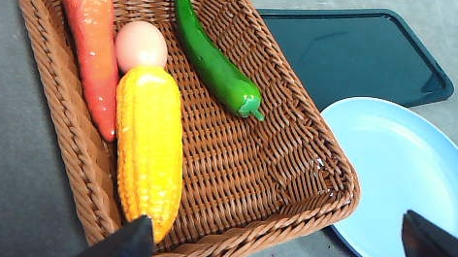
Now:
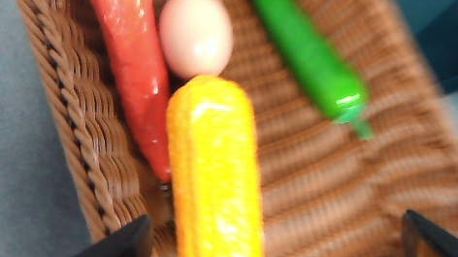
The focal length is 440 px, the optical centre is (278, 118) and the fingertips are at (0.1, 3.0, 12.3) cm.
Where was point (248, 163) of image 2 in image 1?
[175, 117]
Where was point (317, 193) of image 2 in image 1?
[226, 166]
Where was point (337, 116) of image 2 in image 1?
[240, 107]
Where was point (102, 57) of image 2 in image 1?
[73, 54]
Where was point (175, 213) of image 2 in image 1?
[118, 148]
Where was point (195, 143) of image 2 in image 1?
[138, 98]
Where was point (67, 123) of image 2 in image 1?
[52, 81]
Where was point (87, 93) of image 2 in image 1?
[63, 70]
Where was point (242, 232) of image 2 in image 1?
[169, 157]
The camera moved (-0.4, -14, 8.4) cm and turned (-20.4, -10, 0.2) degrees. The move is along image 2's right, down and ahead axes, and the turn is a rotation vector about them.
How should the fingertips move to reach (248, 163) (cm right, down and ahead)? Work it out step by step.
Match in image 1: (175, 117)
Lens distortion: small
Corrected for the turn = (175, 117) rotated by (20.4, 10, -0.2) degrees = (250, -45)
Parallax in y = -45 - 163 = -208 px
Pixels from centre = -45 - 118 = -163 px
Depth = (focal length * move down - pixels from centre * move ahead) / parallax = (440 * (-14) - (-163) * 8.4) / (-208) = (-6160 - (-1369.2)) / (-208) = -4790.8 / (-208) = 23.0 cm
Right of the camera = (x - centre x) * depth / focal length = (248 - 278) * 23.0 / 440 = -1.6 cm
Down from the camera = (y - centre y) * depth / focal length = (163 - 118) * 23.0 / 440 = 2.4 cm
Offset = (right, down, depth) - fingertips = (-1.6, 2.4, 23.0) - (0.1, 3.0, 12.3) = (-1.7, -0.6, 10.7) cm
Between the fingers? no
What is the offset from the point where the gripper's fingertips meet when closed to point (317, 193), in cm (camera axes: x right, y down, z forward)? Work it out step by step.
Match in image 1: (226, 166)
Lens distortion: small
Corrected for the turn = (226, 166) rotated by (20.4, 10, -0.2) degrees = (303, 7)
Parallax in y = 7 - 193 = -186 px
Pixels from centre = 7 - 118 = -111 px
Depth = (focal length * move down - pixels from centre * move ahead) / parallax = (440 * (-14) - (-111) * 8.4) / (-186) = (-6160 - (-932.4)) / (-186) = -5227.6 / (-186) = 28.1 cm
Right of the camera = (x - centre x) * depth / focal length = (317 - 278) * 28.1 / 440 = 2.5 cm
Down from the camera = (y - centre y) * depth / focal length = (193 - 118) * 28.1 / 440 = 4.8 cm
Offset = (right, down, depth) - fingertips = (2.5, 4.8, 28.1) - (0.1, 3.0, 12.3) = (2.4, 1.8, 15.8) cm
Between the fingers? no
